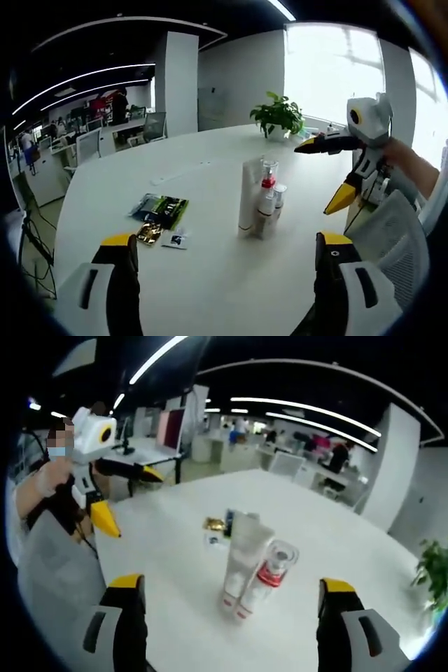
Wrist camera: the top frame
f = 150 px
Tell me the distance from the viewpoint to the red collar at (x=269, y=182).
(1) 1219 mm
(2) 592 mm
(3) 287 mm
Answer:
(3)
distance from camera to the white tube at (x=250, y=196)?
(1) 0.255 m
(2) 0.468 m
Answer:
(1)
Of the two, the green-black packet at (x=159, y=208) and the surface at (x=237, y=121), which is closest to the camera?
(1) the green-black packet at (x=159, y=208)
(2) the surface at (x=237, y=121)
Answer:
(1)
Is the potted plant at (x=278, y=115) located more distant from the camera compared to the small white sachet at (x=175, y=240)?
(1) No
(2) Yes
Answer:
(2)
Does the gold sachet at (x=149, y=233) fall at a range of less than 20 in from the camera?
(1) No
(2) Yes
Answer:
(2)
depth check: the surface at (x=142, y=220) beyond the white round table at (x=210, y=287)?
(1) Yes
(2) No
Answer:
(1)
